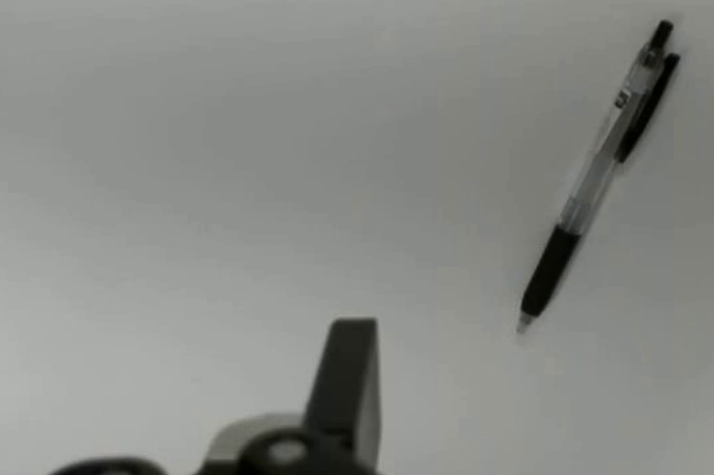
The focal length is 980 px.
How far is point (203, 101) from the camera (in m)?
0.384
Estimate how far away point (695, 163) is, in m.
0.388
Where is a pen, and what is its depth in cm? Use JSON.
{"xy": [652, 69], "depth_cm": 37.1}
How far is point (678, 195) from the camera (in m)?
0.393
